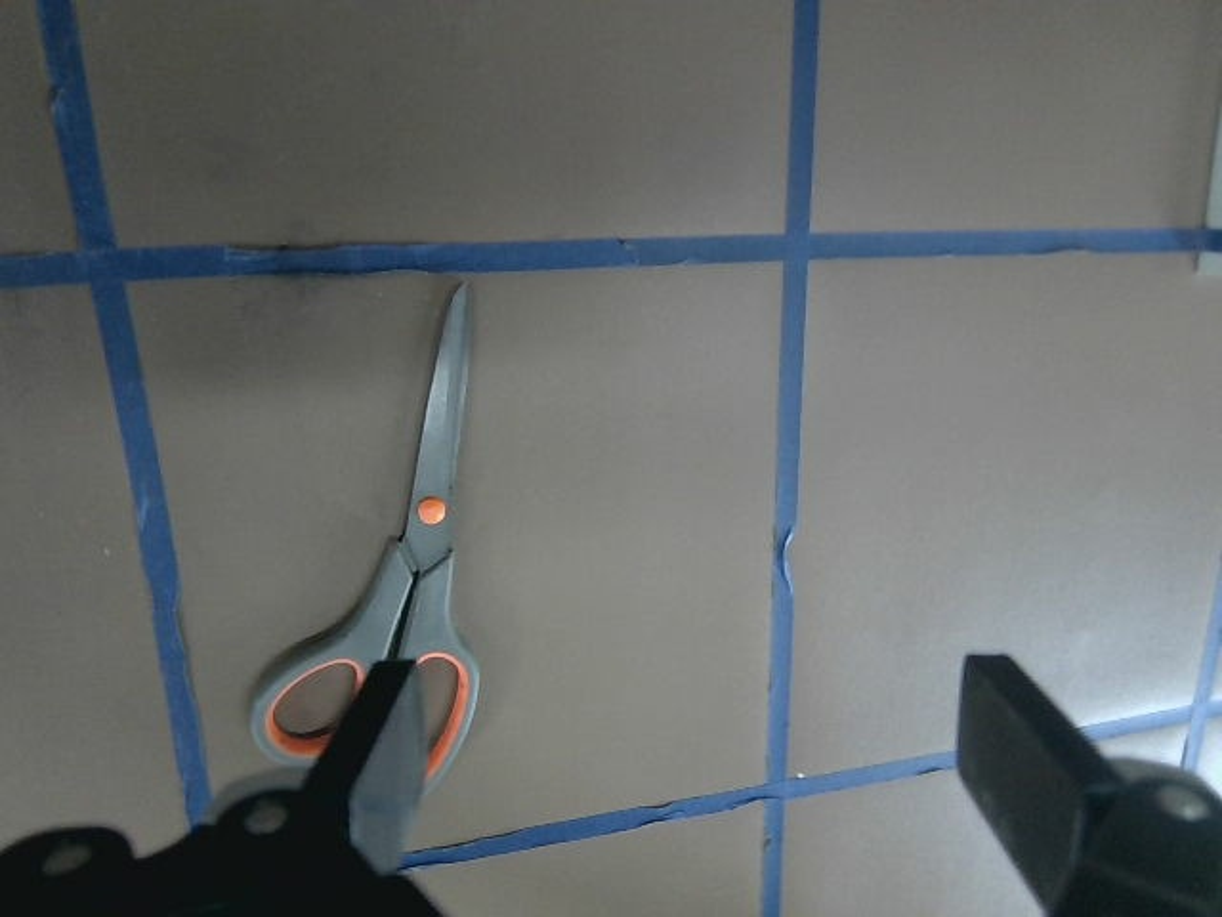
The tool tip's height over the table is 19 cm.
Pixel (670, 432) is 0 cm above the table.
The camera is 32 cm above the table.
